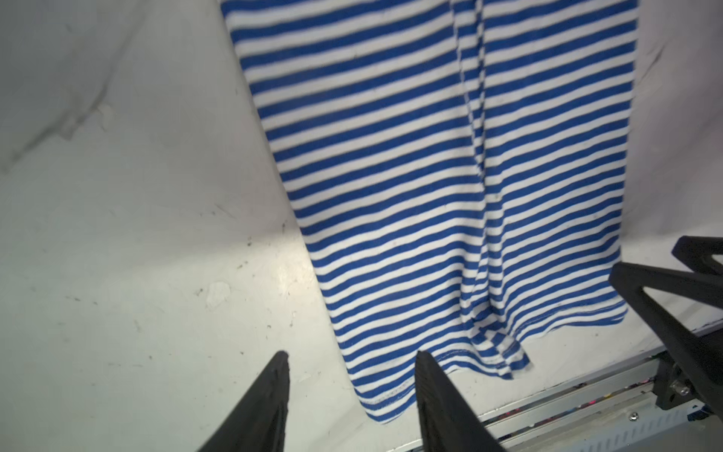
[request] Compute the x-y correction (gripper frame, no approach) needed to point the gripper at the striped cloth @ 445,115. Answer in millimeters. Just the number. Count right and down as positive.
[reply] [50, -75]
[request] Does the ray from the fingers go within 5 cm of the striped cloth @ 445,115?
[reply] No
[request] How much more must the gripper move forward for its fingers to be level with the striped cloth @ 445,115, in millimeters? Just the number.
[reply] 84
